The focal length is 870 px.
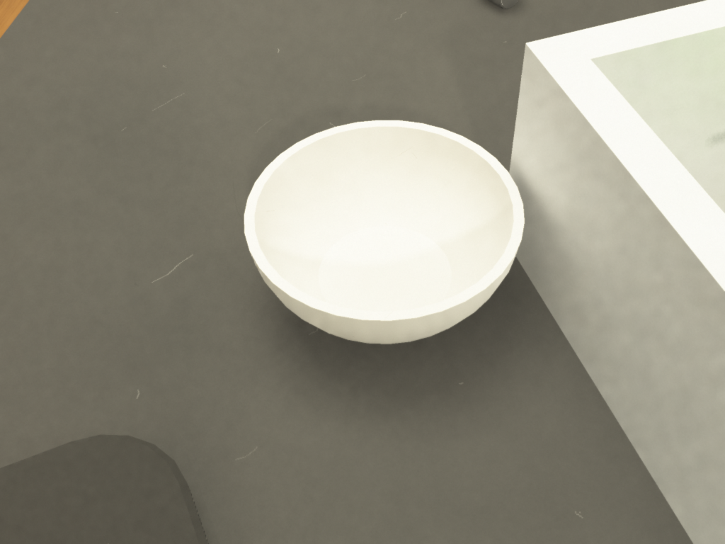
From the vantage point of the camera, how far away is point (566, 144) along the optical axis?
0.753 feet

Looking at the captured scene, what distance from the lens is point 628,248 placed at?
21.3 centimetres

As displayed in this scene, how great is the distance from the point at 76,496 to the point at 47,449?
0.027m

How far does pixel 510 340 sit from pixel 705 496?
7.5 centimetres

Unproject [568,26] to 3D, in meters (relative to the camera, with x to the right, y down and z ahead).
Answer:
(0.087, -0.104, 0.371)

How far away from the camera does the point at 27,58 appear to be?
36.8cm

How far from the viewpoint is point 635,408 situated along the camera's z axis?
9.15 inches

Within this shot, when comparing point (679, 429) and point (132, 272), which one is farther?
point (132, 272)

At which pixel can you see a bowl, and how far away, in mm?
[384, 229], 291 mm

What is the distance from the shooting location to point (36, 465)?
0.231 meters

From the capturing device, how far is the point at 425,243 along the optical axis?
11.28 inches

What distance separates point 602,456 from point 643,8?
222 millimetres

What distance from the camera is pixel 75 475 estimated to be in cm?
22.9

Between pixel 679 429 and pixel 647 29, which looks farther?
pixel 647 29

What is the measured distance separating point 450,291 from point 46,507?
0.130 m

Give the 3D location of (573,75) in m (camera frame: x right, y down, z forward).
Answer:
(0.055, -0.051, 0.227)

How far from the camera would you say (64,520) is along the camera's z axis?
0.220 metres
